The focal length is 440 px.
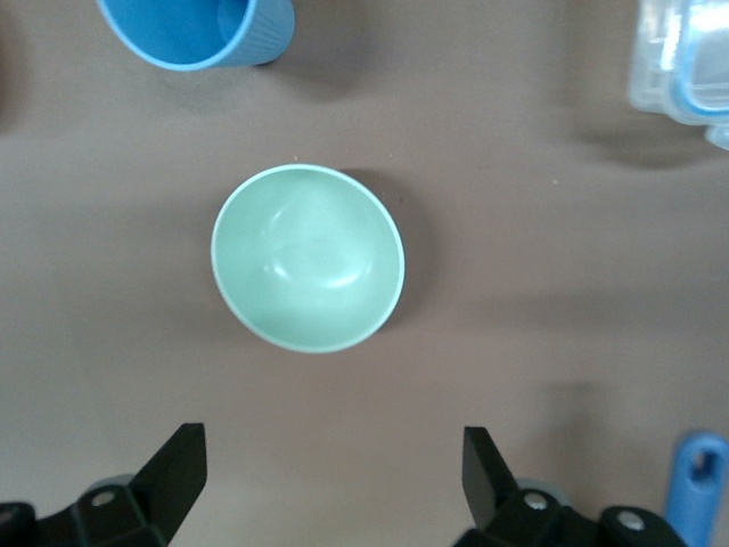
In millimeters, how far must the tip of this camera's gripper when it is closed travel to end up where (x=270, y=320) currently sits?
189

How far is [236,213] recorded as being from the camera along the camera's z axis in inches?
12.09

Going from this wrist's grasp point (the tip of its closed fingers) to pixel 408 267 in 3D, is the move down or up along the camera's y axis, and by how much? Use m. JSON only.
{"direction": "up", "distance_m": 0.066}

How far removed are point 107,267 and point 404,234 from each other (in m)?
0.264

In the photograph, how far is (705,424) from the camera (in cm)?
36.2

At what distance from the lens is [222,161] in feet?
1.122

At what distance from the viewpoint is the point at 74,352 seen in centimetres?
42.5

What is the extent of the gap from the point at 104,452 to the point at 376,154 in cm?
42.5

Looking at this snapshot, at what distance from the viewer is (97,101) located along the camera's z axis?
1.109 feet

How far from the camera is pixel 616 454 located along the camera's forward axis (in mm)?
383

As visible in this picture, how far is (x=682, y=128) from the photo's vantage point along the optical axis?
0.291 metres

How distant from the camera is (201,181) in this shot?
13.79 inches

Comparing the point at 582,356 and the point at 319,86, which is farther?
the point at 582,356

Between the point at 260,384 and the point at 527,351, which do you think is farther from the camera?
the point at 260,384

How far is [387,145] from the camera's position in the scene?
321 millimetres

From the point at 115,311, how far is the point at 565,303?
0.390m

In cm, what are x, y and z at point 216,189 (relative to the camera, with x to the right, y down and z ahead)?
(-12.0, -6.8, 35.1)

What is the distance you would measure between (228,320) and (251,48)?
0.762ft

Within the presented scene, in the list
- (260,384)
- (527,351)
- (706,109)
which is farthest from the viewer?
(260,384)

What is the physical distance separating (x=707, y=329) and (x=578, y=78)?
8.50 inches

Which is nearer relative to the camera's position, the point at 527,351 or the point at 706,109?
the point at 706,109

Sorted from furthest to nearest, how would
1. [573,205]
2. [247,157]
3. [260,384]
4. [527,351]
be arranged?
[260,384]
[527,351]
[247,157]
[573,205]

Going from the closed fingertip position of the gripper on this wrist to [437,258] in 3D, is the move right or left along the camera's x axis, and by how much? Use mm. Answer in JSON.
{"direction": "right", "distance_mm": 66}

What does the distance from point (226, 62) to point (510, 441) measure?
14.52 inches

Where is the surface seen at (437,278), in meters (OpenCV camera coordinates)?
(0.056, 0.003, 0.351)

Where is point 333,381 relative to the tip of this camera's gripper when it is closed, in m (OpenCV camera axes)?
(-0.020, 0.036, 0.233)

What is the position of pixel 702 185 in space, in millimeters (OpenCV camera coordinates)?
(231, -62, 302)
